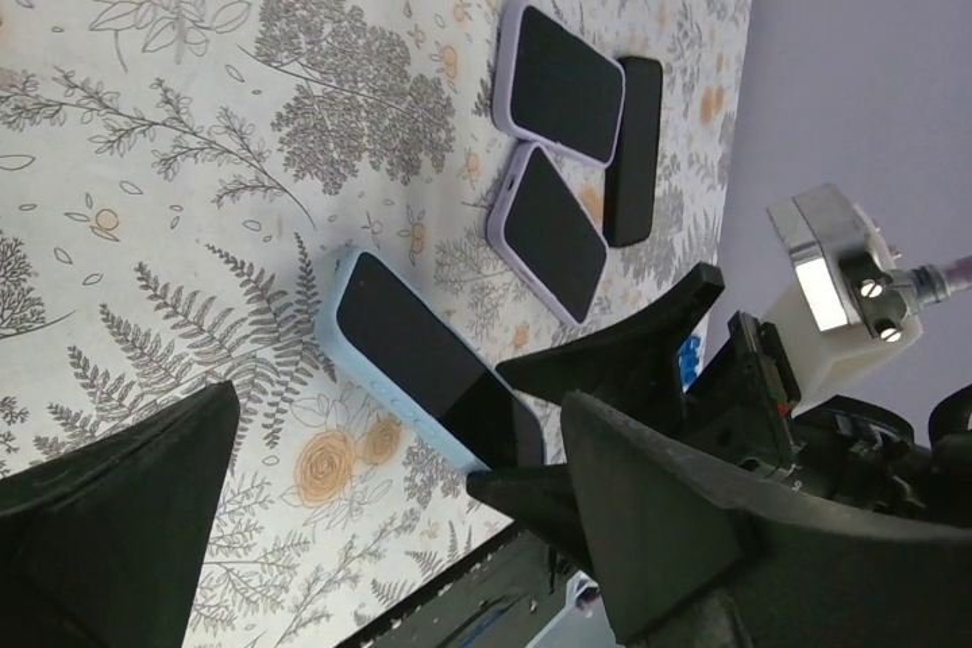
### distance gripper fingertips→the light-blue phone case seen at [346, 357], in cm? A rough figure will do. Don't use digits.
eight centimetres

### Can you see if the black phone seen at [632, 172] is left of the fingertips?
no

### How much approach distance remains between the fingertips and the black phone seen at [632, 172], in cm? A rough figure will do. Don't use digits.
thirty-three centimetres

